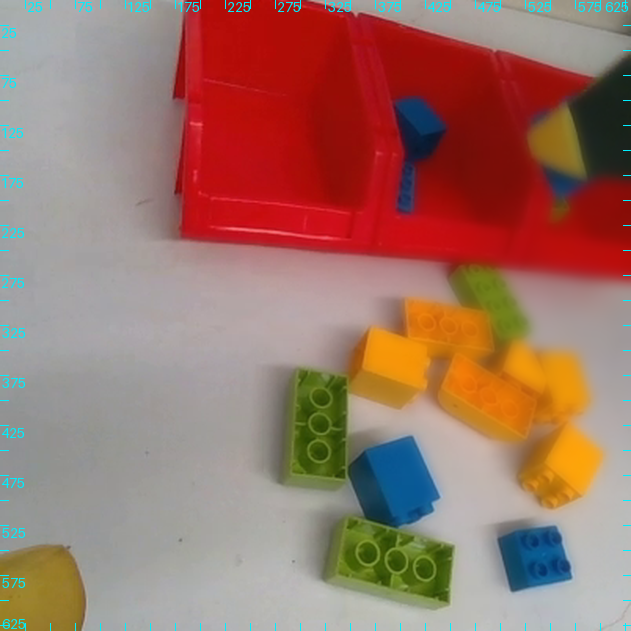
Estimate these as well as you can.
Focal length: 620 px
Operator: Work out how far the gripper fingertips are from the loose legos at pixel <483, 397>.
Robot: ~31.2 centimetres
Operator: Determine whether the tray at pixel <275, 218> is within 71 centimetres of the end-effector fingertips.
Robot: yep
